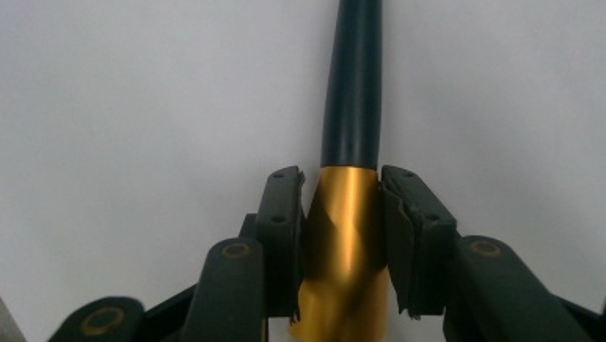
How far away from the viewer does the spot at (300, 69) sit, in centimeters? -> 11.5 cm
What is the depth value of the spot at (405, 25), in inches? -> 4.5 in
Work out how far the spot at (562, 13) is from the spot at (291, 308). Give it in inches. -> 5.0 in
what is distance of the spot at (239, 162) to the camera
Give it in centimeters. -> 11.6 cm
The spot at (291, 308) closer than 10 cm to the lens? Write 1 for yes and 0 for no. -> 1
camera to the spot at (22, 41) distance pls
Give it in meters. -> 0.120 m
